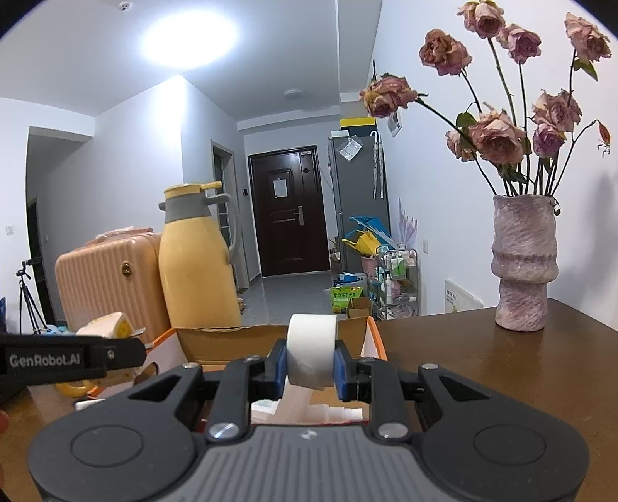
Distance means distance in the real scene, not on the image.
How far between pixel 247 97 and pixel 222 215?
5.602 ft

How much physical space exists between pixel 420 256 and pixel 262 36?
2.425 metres

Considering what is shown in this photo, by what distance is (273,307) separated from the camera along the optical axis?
11.035ft

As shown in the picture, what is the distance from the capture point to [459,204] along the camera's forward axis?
1.154 meters

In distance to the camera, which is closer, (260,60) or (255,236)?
(260,60)

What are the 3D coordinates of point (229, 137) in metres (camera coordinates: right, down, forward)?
(-1.213, -2.136, 3.848)

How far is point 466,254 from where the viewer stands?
3.755 feet

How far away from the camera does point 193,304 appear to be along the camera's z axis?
475mm

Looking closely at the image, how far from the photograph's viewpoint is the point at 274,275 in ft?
16.203

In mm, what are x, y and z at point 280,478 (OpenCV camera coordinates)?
(-5, 36, 42)

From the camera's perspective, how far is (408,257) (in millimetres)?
1917

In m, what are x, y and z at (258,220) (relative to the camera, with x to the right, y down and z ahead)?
(-0.867, -0.987, 4.770)

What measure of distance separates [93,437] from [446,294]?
1.527 m

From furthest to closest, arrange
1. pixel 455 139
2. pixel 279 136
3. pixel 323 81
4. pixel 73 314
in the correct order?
pixel 279 136, pixel 323 81, pixel 73 314, pixel 455 139

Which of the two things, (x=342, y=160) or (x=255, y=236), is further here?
(x=255, y=236)

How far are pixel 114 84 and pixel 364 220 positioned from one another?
3.064m

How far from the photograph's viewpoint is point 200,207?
1.563ft

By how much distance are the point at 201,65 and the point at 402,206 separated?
2509 millimetres

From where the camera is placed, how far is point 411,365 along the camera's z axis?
0.391 metres

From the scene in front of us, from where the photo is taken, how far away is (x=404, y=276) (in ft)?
6.274

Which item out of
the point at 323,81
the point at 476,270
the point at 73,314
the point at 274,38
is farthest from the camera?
the point at 323,81

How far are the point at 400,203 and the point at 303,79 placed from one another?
2.160 m

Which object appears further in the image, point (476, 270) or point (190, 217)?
point (476, 270)
